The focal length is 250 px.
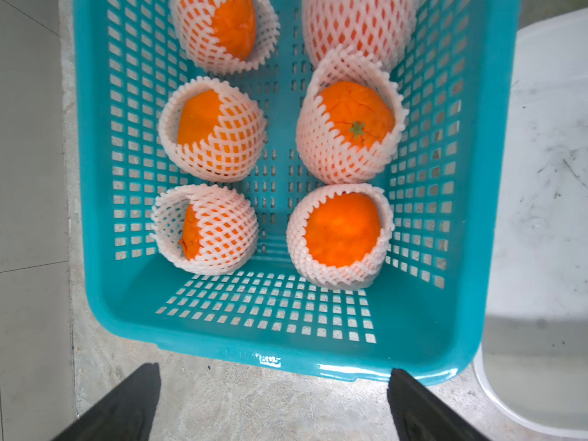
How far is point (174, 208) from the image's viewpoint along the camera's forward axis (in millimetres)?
184

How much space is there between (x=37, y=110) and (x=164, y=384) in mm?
338

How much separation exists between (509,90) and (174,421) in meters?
0.41

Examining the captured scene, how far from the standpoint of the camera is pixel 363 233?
17.5 cm

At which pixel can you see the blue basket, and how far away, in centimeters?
(315, 362), 14.8 centimeters

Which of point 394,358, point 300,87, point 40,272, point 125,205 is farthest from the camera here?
point 40,272

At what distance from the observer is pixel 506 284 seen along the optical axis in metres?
0.22

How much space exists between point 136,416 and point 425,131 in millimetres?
207

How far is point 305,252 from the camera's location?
18.0 centimetres

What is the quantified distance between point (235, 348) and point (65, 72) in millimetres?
376

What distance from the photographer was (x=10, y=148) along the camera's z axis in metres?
0.25

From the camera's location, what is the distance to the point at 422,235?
17.6cm

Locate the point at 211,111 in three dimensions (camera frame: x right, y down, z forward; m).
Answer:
(-0.059, -0.072, 0.173)

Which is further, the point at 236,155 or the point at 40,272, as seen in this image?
the point at 40,272

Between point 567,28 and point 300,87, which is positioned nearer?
point 567,28

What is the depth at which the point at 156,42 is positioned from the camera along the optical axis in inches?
8.32

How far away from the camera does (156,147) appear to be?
217 mm

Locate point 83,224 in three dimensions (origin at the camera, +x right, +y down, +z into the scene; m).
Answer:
(-0.156, 0.003, 0.171)

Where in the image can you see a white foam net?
(225,214)
